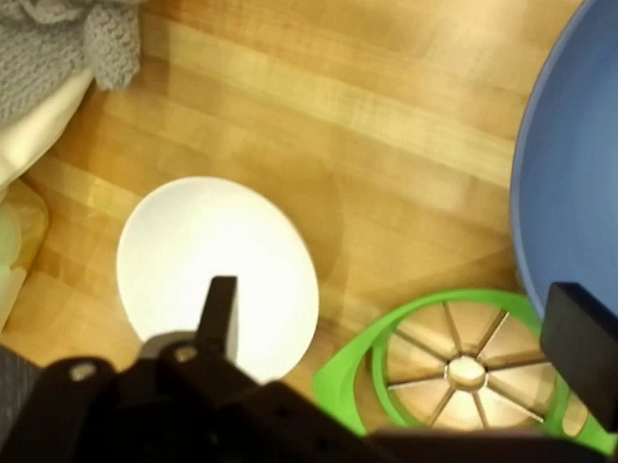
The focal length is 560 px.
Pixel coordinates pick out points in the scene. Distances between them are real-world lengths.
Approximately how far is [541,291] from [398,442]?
0.18 m

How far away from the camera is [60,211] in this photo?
1.478ft

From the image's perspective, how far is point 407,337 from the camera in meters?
0.38

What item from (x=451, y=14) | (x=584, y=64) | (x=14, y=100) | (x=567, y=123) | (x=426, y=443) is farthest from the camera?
(x=14, y=100)

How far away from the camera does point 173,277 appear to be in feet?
1.30

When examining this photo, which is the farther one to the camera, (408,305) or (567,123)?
(408,305)

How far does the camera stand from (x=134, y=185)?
420 millimetres

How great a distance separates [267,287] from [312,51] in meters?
0.16

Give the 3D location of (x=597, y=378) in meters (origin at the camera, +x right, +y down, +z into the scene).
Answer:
(0.069, 0.035, 0.135)

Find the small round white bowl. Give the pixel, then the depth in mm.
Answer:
[218,239], 392 mm

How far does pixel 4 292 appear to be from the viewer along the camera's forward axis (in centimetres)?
41.9

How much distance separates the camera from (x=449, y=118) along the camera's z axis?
335mm

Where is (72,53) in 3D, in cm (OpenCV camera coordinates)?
(-15.2, -11.5, 35.7)

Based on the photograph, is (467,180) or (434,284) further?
(434,284)

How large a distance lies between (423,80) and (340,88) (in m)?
0.05

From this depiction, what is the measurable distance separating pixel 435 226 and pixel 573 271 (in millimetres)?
88

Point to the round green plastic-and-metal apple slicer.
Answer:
(465,373)

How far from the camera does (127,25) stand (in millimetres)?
340

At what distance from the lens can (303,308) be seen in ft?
1.19
